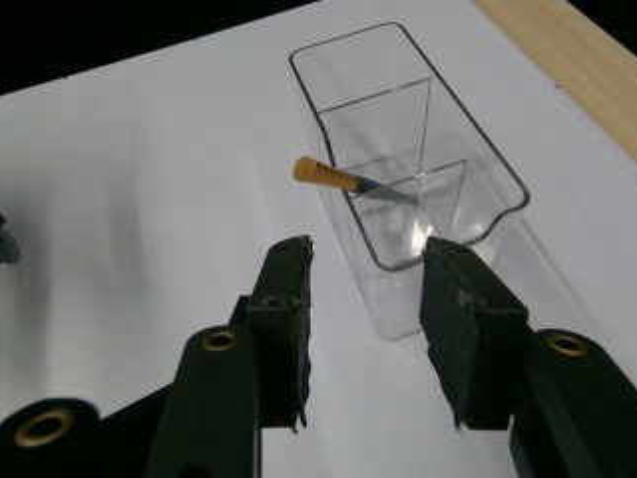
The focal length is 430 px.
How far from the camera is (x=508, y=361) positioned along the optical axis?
0.235ft

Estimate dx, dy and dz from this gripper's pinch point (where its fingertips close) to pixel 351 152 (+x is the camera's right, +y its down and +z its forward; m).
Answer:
(0.007, -0.053, 0.119)

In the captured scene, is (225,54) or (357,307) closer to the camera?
(357,307)

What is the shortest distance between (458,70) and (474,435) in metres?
0.277

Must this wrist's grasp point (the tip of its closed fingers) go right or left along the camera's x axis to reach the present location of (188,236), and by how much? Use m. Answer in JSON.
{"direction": "left", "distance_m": 0.099}

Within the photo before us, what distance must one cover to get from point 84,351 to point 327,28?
0.332 meters

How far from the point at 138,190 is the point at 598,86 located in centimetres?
38.4

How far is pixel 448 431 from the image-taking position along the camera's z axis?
0.695 ft

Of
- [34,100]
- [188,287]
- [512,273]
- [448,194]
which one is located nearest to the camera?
[448,194]

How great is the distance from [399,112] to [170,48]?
285 millimetres

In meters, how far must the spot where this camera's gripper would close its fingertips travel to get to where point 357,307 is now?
0.145

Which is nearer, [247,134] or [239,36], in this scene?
[247,134]

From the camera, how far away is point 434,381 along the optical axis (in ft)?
0.738

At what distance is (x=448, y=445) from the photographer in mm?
209

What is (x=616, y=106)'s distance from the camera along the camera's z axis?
0.348m

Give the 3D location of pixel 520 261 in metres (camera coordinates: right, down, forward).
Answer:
(0.120, 0.014, 0.256)

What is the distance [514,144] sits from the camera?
305 mm

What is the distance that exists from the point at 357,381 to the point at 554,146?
0.703 feet

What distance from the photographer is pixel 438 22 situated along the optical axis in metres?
0.387

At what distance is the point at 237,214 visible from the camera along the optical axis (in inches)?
11.82

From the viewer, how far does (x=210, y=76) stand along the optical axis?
1.252 ft

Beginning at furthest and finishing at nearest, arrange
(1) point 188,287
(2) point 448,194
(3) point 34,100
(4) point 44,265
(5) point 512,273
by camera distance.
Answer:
(3) point 34,100, (4) point 44,265, (1) point 188,287, (5) point 512,273, (2) point 448,194

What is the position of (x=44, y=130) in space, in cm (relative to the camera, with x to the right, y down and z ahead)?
(-23.2, -9.2, 36.8)

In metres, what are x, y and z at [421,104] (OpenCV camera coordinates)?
(0.052, -0.068, 0.218)

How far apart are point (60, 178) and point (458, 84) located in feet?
1.058

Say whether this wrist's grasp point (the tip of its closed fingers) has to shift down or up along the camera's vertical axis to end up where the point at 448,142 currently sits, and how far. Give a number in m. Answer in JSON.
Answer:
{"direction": "up", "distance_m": 0.054}
